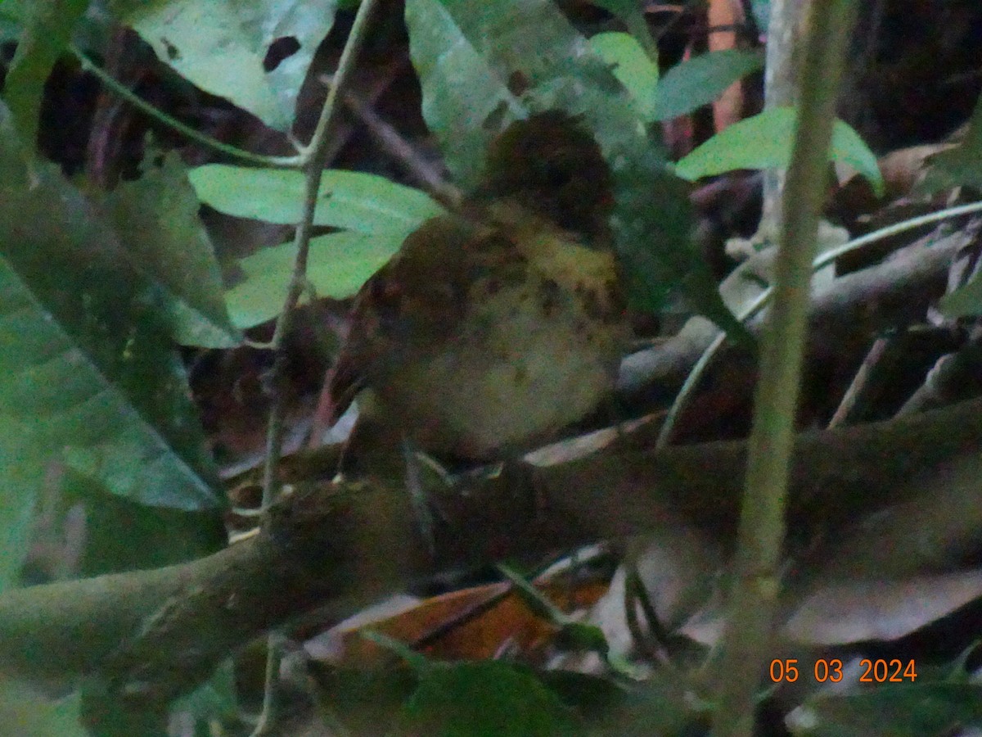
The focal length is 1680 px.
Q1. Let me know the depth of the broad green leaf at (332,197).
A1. Approx. 482 millimeters

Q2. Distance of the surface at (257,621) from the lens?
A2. Approx. 419 millimeters

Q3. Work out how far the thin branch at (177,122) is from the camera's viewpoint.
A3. Approx. 435 millimeters

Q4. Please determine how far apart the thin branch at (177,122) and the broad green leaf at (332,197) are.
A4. Approx. 60 millimeters

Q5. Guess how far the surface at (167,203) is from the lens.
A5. Approx. 410 millimeters

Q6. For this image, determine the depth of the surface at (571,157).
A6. Approx. 490 millimeters

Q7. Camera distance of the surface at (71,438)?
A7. Approx. 405 millimeters

